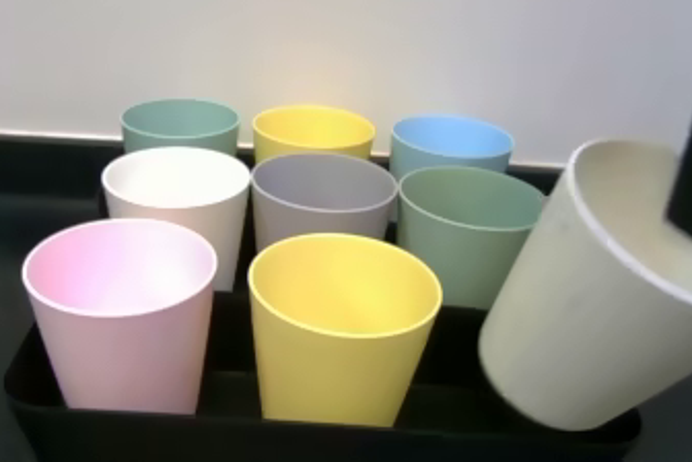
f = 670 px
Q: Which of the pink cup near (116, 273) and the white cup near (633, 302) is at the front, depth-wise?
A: white cup
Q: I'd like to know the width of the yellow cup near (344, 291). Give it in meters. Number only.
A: 0.067
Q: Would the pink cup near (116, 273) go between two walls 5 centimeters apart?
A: no
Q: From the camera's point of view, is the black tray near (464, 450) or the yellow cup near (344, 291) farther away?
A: yellow cup
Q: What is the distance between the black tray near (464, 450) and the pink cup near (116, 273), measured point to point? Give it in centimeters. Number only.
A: 16.5
